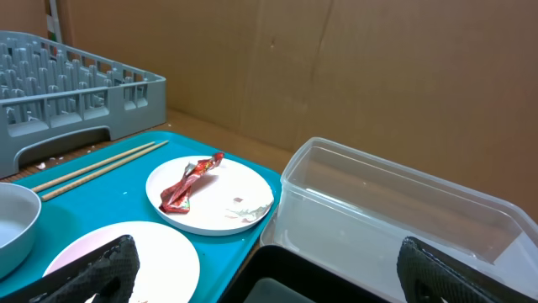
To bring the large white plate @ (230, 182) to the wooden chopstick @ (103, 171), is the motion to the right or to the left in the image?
left
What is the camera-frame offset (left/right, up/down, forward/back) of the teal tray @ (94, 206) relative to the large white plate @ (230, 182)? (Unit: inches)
6.4 in to the left, 0.7 in down, 4.4 in back
